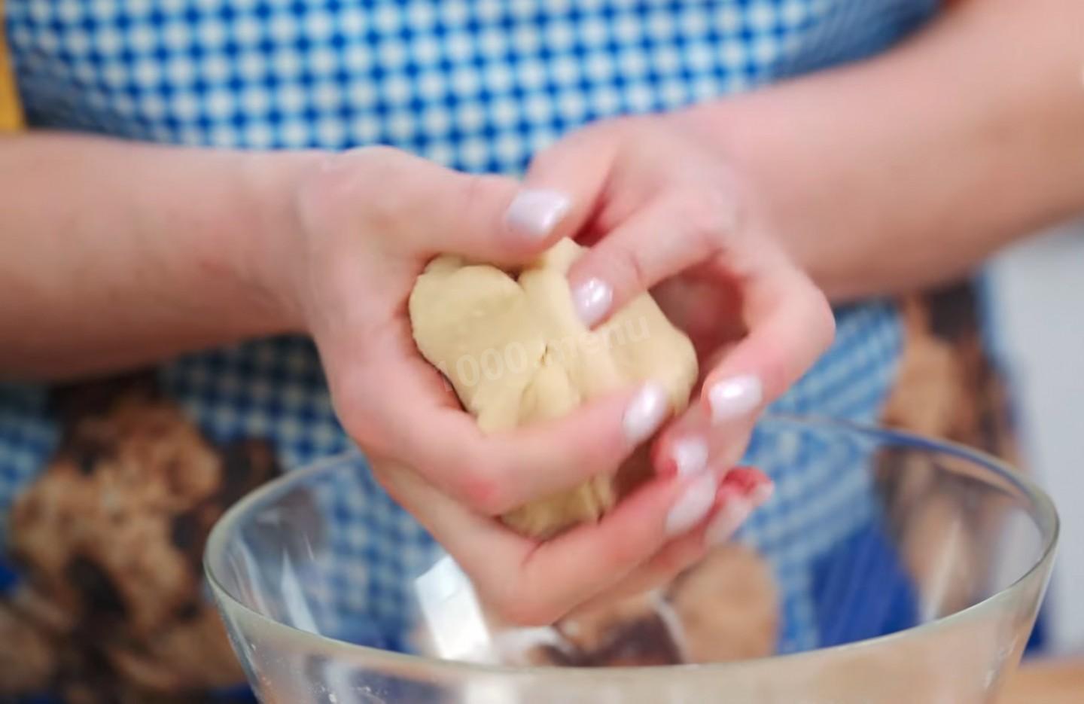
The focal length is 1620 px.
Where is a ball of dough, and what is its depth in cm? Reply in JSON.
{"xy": [542, 359], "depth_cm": 45.3}
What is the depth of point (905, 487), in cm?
52.5
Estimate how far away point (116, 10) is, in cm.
62.7
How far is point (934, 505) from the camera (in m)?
0.520
